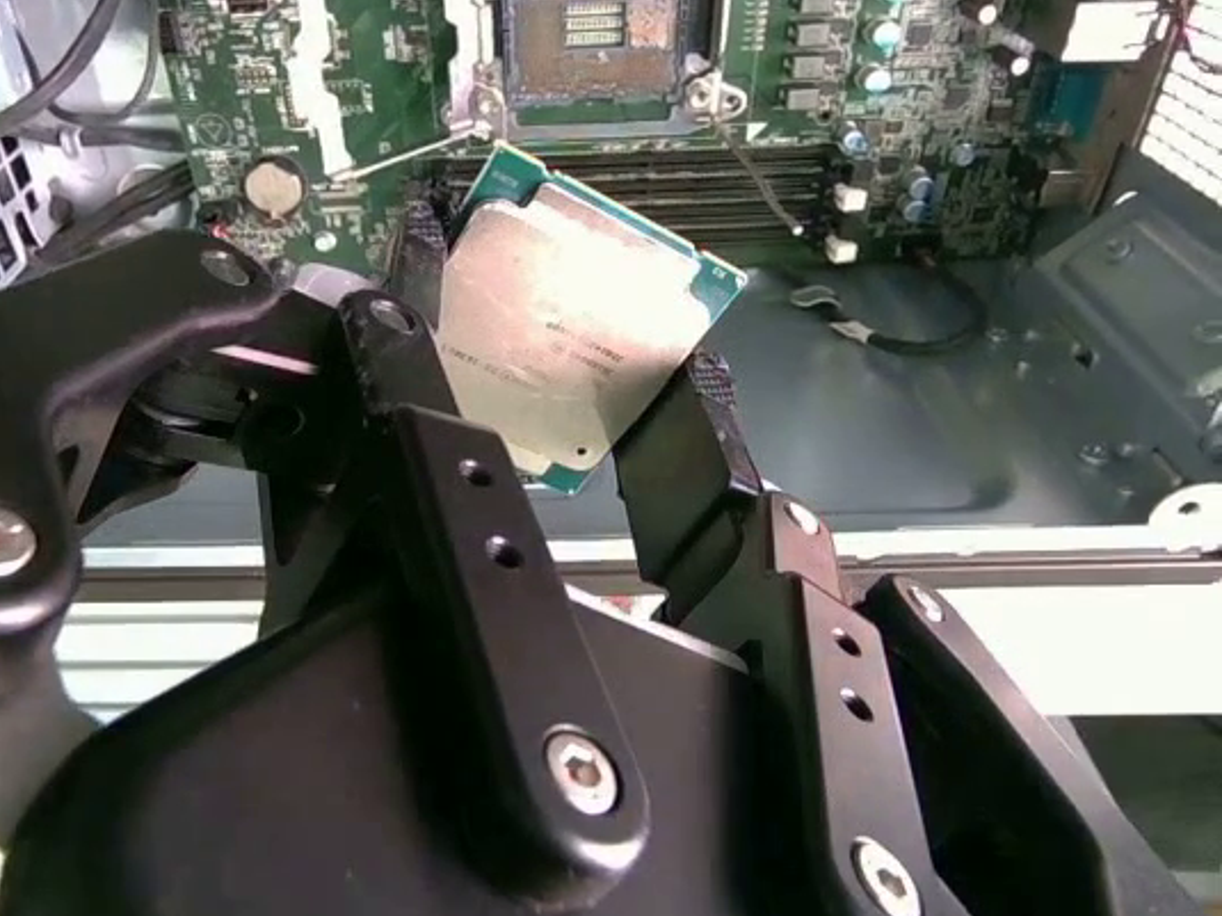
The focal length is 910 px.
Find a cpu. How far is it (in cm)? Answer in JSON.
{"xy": [572, 327], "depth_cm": 14.4}
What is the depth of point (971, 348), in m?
0.293
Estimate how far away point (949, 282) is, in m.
0.322
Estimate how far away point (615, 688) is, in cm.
8.1
